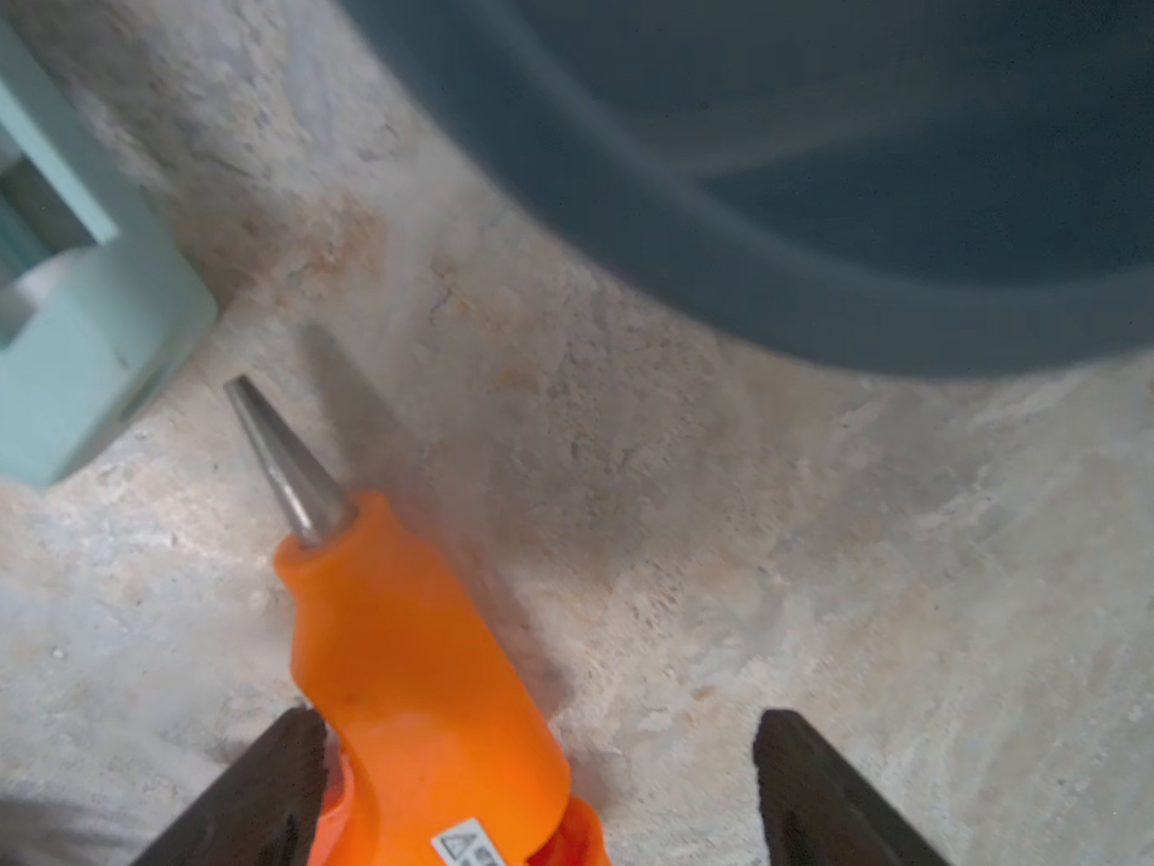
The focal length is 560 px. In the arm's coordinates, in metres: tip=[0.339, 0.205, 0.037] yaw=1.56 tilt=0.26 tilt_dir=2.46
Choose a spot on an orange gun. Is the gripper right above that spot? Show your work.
Orange gun: pixel (421, 661)
Where the gripper would land: (538, 715)
Error right in the picture ~ -0.019 m
Error up in the picture ~ 0.014 m
Picture right, in the arm's axes = (cos(yaw), sin(yaw)) = (cos(1.56), sin(1.56)) = (0.011, 1.000)
Picture up, in the arm's axes = (-sin(yaw), cos(yaw)) = (-1.000, 0.011)
Move = error right * picture right + error up * picture up = -0.019 * (0.011, 1.000) + 0.014 * (-1.000, 0.011) = (-0.014, -0.019) m
Goal = tip + move = (0.339, 0.205) + (-0.014, -0.019) = (0.325, 0.186) m
Length of the move = sqrt((-0.014)**2 + (-0.019)**2) = 0.024 m
Lined up (within 0.02 m)? 0.024 >= 0.02, so no
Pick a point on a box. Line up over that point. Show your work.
Box: pixel (887, 101)
Where the gripper would land: (538, 715)
Error right in the picture ~ 0.059 m
Error up in the picture ~ 0.097 m
Picture right, in the arm's axes = (cos(yaw), sin(yaw)) = (cos(1.56), sin(1.56)) = (0.011, 1.000)
Picture up, in the arm's axes = (-sin(yaw), cos(yaw)) = (-1.000, 0.011)
Move = error right * picture right + error up * picture up = 0.059 * (0.011, 1.000) + 0.097 * (-1.000, 0.011) = (-0.096, 0.060) m
Goal = tip + move = (0.339, 0.205) + (-0.096, 0.060) = (0.243, 0.265) m
Length of the move = sqrt((-0.096)**2 + 0.060**2) = 0.113 m
Lined up already (within 0.02 m)? 0.113 >= 0.02, so no
